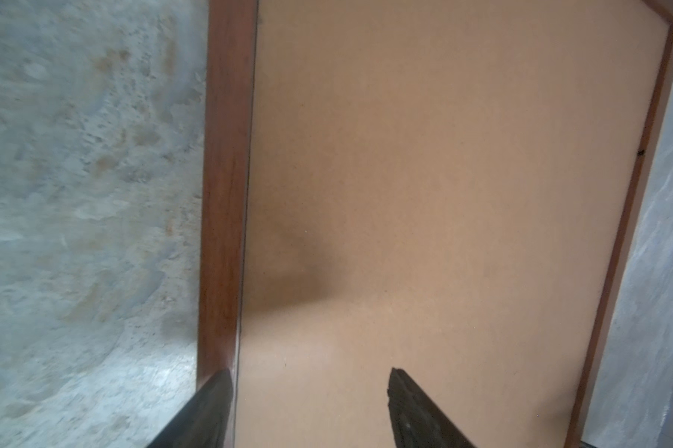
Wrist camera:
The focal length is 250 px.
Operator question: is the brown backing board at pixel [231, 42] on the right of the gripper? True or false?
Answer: false
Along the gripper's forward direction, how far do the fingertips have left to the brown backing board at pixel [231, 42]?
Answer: I'd say 2.2 inches.
